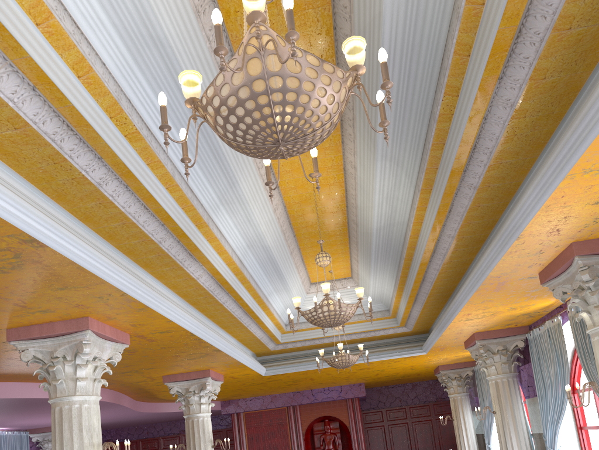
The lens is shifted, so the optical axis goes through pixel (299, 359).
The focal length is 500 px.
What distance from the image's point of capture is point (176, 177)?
191 inches

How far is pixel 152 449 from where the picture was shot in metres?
19.8

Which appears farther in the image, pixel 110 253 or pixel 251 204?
pixel 251 204

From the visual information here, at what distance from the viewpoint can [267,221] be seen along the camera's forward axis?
699 centimetres

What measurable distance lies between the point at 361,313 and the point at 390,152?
635cm

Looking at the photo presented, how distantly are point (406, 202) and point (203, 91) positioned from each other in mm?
3020

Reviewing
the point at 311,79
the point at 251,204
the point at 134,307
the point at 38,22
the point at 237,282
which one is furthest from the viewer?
the point at 237,282

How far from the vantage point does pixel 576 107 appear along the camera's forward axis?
3874mm

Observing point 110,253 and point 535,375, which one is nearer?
point 110,253

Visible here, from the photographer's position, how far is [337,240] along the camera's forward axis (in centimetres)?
889

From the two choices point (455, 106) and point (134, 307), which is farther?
point (134, 307)

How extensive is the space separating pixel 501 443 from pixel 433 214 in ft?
19.5

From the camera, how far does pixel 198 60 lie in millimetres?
4026

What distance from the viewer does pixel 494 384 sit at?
10152 mm

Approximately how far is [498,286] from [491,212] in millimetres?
1355

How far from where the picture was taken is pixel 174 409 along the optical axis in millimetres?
15916

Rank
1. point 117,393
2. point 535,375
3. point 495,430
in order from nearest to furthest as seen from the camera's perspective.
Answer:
point 535,375 → point 117,393 → point 495,430

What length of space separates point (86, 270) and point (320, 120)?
3024mm

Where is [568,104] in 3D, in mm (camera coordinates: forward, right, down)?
(3847, 2064, -1958)

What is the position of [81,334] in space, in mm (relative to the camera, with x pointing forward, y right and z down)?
(5926, -2578, -296)

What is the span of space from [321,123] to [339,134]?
381 cm

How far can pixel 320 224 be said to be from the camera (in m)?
8.16

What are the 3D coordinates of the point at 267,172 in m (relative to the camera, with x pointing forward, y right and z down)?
(2.87, -0.19, -1.07)
